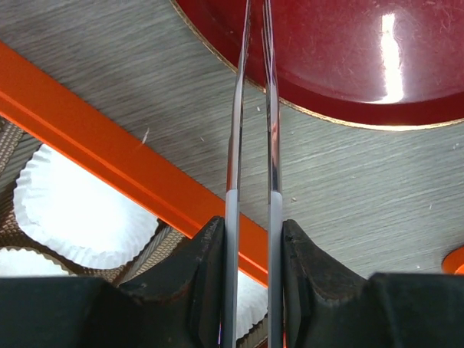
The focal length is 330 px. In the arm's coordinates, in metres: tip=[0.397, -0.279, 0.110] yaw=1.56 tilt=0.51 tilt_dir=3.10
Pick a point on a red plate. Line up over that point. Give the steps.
Red plate: pixel (393, 64)
Spot straight below the gripper: (251, 165)
Gap right in the image ≈ 0.087 m
Gap up in the image ≈ 0.067 m
Image right, in the arm's axes = (cos(yaw), sin(yaw)) = (cos(1.56), sin(1.56)) = (0.011, 1.000)
Image up, in the arm's axes = (-sin(yaw), cos(yaw)) = (-1.000, 0.011)
Move = gap right × image right + gap up × image up = 0.087 × (0.011, 1.000) + 0.067 × (-1.000, 0.011) = (-0.066, 0.088) m
New position = tip + move = (0.397, -0.279) + (-0.066, 0.088) = (0.331, -0.191) m
Distance to move = √((-0.066)² + 0.088²) = 0.110 m
Lined up to begin with (within 0.02 m)? 0.110 ≥ 0.02, so no
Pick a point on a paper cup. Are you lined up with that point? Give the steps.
Paper cup: pixel (77, 216)
Spot straight below the gripper: (251, 165)
Gap right in the image ≈ -0.126 m
Gap up in the image ≈ -0.035 m
Image right, in the arm's axes = (cos(yaw), sin(yaw)) = (cos(1.56), sin(1.56)) = (0.011, 1.000)
Image up, in the arm's axes = (-sin(yaw), cos(yaw)) = (-1.000, 0.011)
Move = gap right × image right + gap up × image up = -0.126 × (0.011, 1.000) + (-0.035) × (-1.000, 0.011) = (0.034, -0.126) m
New position = tip + move = (0.397, -0.279) + (0.034, -0.126) = (0.431, -0.405) m
Distance to move = √(0.034² + (-0.126)²) = 0.131 m
Lined up (within 0.02 m)? 0.131 ≥ 0.02, so no
